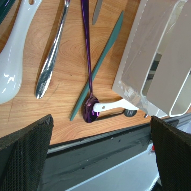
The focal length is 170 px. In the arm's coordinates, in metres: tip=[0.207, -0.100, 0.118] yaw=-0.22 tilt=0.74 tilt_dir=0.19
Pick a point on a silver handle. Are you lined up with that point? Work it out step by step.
Silver handle: pixel (49, 63)
Spot straight below the gripper: (46, 73)
Offset right in the image: about 0.006 m
Offset up in the image: about 0.012 m
Image right, in the arm's axes = (cos(yaw), sin(yaw)) = (cos(-0.22), sin(-0.22)) = (0.976, -0.218)
Image up, in the arm's axes = (-sin(yaw), cos(yaw)) = (0.218, 0.976)
Move = offset right * image right + offset up * image up = 0.006 * (0.976, -0.218) + 0.012 * (0.218, 0.976) = (0.008, 0.010) m
Goal = tip + move = (0.207, -0.100) + (0.008, 0.010) = (0.215, -0.090) m
Length of the move = sqrt(0.008^2 + 0.010^2) = 0.013 m
Lined up (within 0.02 m)? 0.013 < 0.02, so yes
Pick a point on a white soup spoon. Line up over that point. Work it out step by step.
White soup spoon: pixel (1, 79)
Spot straight below the gripper: (46, 73)
Offset right in the image: about -0.052 m
Offset up in the image: about 0.015 m, after correcting for the viewing angle (in raw pixels, the point is below the landing spot)
Image right, in the arm's axes = (cos(yaw), sin(yaw)) = (cos(-0.22), sin(-0.22)) = (0.976, -0.218)
Image up, in the arm's axes = (-sin(yaw), cos(yaw)) = (0.218, 0.976)
Move = offset right * image right + offset up * image up = -0.052 * (0.976, -0.218) + 0.015 * (0.218, 0.976) = (-0.047, 0.026) m
Goal = tip + move = (0.207, -0.100) + (-0.047, 0.026) = (0.160, -0.074) m
Length of the move = sqrt((-0.047)^2 + 0.026^2) = 0.054 m
Lined up to begin with (within 0.02 m)? 0.054 >= 0.02, so no
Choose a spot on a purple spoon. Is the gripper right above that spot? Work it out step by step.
Purple spoon: pixel (88, 48)
Spot straight below the gripper: (46, 73)
Offset right in the image: about 0.066 m
Offset up in the image: about 0.019 m
Image right, in the arm's axes = (cos(yaw), sin(yaw)) = (cos(-0.22), sin(-0.22)) = (0.976, -0.218)
Image up, in the arm's axes = (-sin(yaw), cos(yaw)) = (0.218, 0.976)
Move = offset right * image right + offset up * image up = 0.066 * (0.976, -0.218) + 0.019 * (0.218, 0.976) = (0.069, 0.004) m
Goal = tip + move = (0.207, -0.100) + (0.069, 0.004) = (0.276, -0.096) m
Length of the move = sqrt(0.069^2 + 0.004^2) = 0.069 m
Lined up (within 0.02 m)? 0.069 >= 0.02, so no
